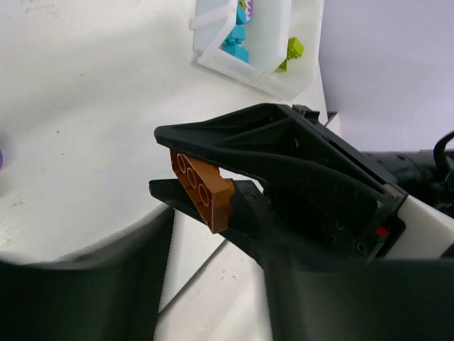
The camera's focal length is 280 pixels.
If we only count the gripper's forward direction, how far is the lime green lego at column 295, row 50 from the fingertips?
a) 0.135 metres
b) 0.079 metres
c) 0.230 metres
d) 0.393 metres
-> d
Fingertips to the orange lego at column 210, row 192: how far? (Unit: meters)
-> 0.008 metres.
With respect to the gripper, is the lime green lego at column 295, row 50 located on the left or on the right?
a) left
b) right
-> b
